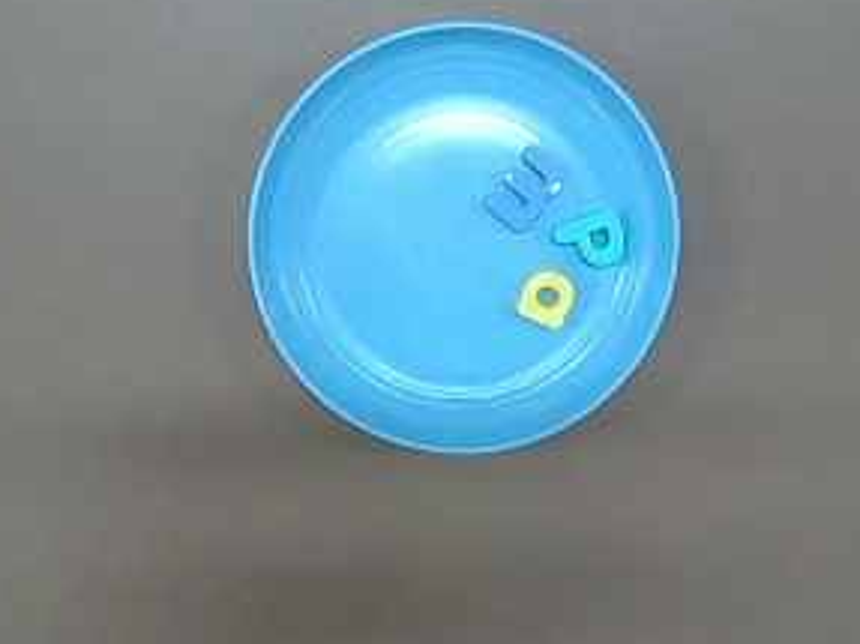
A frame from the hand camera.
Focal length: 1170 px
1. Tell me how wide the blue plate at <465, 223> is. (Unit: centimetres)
19.6
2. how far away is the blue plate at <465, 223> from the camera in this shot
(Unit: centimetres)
54.7
